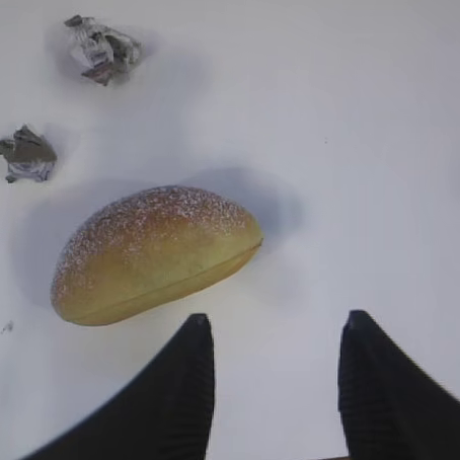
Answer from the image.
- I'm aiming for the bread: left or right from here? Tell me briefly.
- I'm going with left.
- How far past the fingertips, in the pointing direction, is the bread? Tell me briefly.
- 12.3 cm more.
